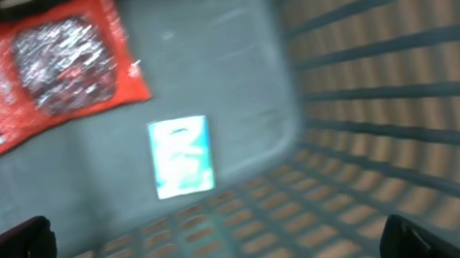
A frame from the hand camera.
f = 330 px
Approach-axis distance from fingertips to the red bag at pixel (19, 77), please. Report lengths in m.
0.186m

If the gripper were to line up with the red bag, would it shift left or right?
left

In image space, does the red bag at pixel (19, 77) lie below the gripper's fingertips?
no

